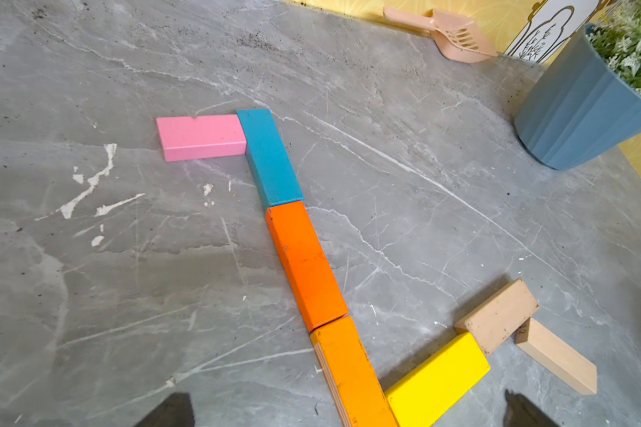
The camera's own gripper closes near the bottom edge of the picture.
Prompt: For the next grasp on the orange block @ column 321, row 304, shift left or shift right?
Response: left

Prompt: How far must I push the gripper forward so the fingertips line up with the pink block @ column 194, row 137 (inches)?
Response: 7 in

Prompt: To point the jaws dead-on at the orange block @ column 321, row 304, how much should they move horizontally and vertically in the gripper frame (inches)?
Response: left 1 in / down 2 in

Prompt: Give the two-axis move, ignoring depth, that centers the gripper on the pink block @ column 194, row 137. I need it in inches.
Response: left 4 in / up 1 in

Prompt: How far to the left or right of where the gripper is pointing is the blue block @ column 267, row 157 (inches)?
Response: left 2 in

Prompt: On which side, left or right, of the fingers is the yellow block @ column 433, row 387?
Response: right

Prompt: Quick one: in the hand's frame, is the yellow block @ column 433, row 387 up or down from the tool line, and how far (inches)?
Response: down 4 in

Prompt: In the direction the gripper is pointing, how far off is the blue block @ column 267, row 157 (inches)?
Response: 8 in

